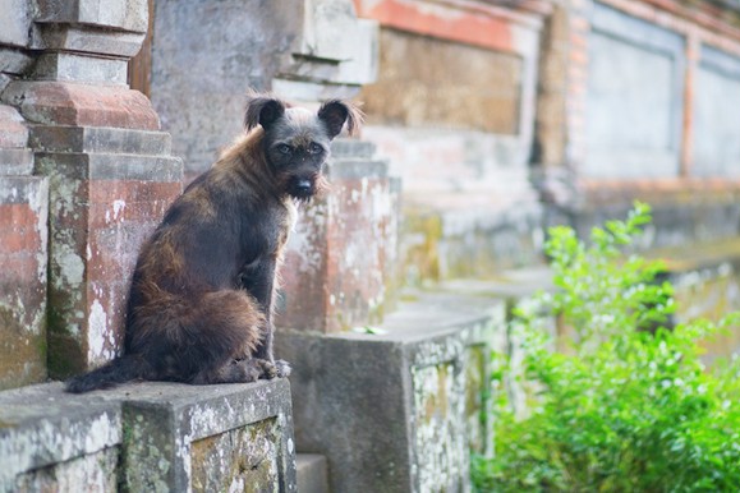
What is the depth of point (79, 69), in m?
3.885
